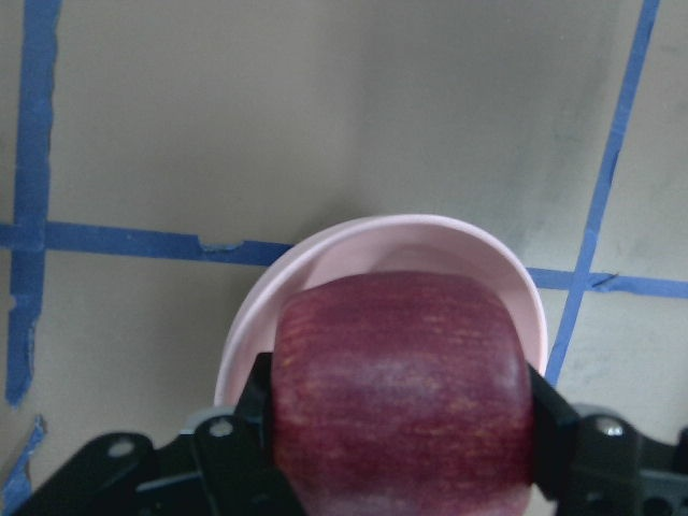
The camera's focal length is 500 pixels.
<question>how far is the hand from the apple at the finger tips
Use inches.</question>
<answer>1.5 in.</answer>
